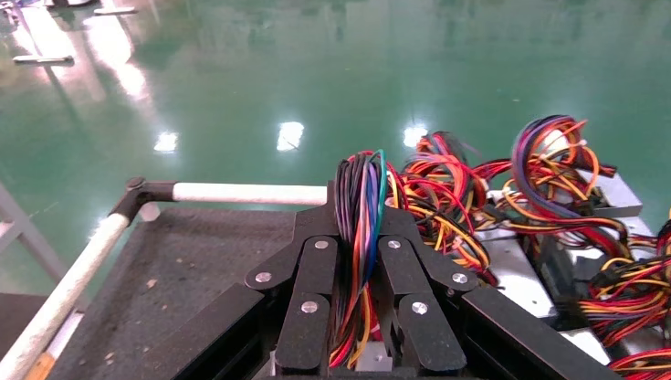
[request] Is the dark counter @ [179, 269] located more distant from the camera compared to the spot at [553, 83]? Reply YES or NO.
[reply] NO.
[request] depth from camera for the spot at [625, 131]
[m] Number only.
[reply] 1.85
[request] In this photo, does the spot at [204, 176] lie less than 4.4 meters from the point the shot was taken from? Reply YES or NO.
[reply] YES.
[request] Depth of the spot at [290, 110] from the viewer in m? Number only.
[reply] 2.25
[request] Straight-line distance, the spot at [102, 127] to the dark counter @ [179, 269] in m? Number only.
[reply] 2.11
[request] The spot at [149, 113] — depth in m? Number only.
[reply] 2.34
